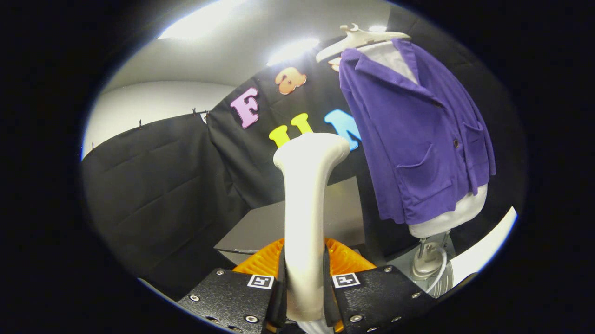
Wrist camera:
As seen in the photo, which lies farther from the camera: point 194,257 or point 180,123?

Point 180,123.

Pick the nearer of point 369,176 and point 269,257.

Point 269,257.

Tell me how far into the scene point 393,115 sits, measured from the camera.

29.0cm.

